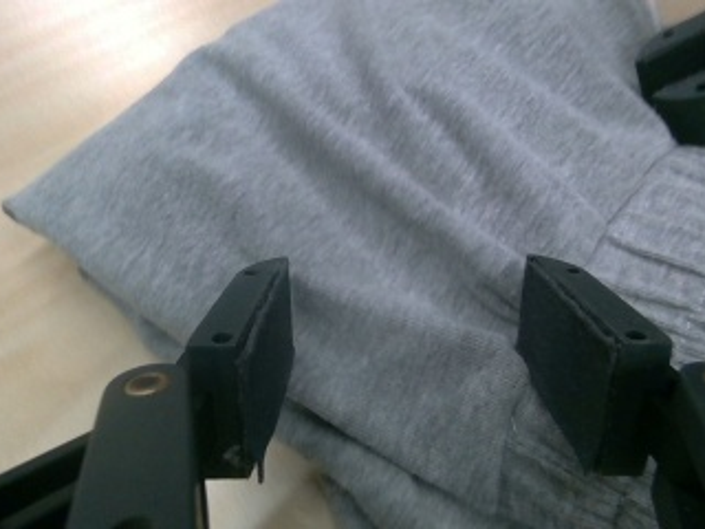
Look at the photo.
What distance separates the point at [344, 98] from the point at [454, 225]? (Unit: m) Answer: approximately 0.055 m
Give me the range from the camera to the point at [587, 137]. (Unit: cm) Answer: approximately 14.0 cm
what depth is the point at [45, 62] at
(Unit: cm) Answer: approximately 18.1 cm
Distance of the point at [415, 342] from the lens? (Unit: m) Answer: approximately 0.097 m
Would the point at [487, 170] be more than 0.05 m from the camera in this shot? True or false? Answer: true
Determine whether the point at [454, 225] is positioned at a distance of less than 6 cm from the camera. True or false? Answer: false
